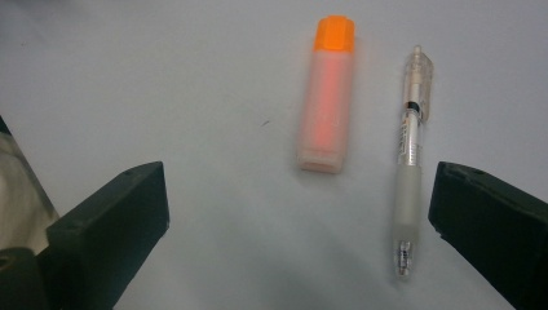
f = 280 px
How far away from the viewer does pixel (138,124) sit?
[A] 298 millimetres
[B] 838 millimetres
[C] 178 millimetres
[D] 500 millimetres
C
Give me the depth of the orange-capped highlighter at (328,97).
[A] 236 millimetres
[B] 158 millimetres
B
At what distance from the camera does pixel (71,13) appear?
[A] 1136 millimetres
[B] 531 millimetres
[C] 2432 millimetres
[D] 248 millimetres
D
